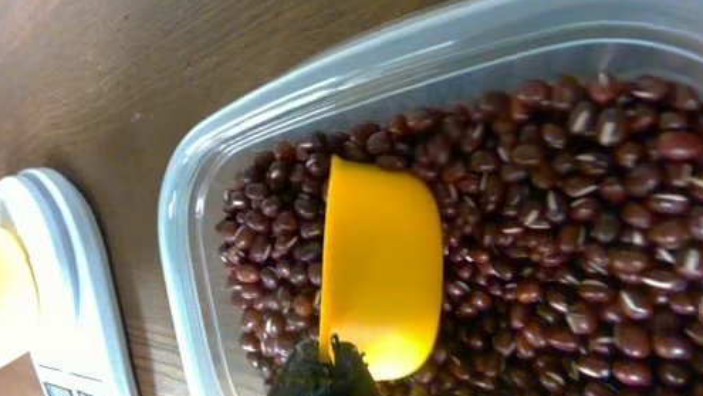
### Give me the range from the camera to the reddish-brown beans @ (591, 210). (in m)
0.105 meters

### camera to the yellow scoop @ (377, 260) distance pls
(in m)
0.106 meters

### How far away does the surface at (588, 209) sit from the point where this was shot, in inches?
4.1 inches

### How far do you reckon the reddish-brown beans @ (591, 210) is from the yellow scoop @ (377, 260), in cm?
4.9 centimeters

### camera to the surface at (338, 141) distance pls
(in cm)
12.5 centimeters

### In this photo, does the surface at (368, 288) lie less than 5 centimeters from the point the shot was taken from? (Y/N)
N

